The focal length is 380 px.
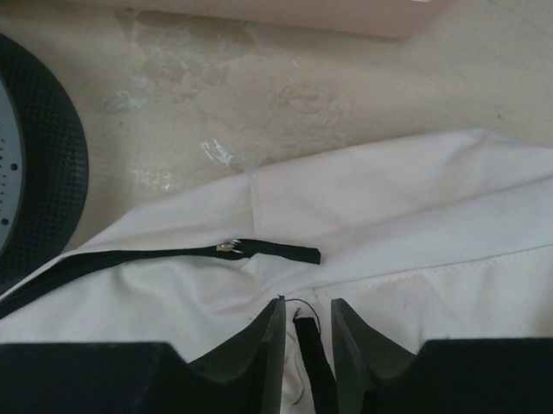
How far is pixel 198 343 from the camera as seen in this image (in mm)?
213

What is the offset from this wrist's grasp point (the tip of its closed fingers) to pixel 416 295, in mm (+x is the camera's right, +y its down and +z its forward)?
(59, 8, 41)

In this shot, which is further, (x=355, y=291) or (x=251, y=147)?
(x=251, y=147)

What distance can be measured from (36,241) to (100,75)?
12.1cm

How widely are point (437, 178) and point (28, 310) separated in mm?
235

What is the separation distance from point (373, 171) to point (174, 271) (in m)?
0.127

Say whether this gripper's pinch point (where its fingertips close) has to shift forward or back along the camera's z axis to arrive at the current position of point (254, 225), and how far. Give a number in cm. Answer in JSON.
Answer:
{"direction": "forward", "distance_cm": 6.8}

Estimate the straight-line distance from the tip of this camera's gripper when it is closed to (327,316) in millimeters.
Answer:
43

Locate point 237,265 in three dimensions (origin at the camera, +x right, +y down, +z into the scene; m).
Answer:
(-0.021, 0.032, 0.211)

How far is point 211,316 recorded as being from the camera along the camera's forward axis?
0.681 feet

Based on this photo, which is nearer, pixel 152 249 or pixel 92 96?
pixel 152 249

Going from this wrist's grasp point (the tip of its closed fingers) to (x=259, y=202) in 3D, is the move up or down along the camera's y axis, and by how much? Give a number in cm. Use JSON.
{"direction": "up", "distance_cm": 4.0}

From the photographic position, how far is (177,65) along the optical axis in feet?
0.897

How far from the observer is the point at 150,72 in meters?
0.275

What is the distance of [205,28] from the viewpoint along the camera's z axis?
271 mm

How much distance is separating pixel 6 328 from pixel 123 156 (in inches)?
4.98

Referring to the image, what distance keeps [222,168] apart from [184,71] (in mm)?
74

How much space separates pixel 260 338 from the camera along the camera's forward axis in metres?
0.094

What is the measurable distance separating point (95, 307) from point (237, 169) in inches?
4.89

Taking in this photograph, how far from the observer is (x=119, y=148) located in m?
0.279

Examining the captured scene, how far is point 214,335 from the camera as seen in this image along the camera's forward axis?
0.690ft

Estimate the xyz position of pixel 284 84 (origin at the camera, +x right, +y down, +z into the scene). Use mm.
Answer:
(7, -88, 271)

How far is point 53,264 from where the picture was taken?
8.12 inches

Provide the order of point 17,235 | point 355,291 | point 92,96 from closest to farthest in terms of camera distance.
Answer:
point 355,291 → point 17,235 → point 92,96

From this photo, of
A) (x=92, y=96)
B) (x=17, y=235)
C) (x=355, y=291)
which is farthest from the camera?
(x=92, y=96)

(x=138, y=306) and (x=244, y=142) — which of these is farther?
(x=244, y=142)

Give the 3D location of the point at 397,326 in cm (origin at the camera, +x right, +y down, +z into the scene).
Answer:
(6.1, 6.1, 18.4)
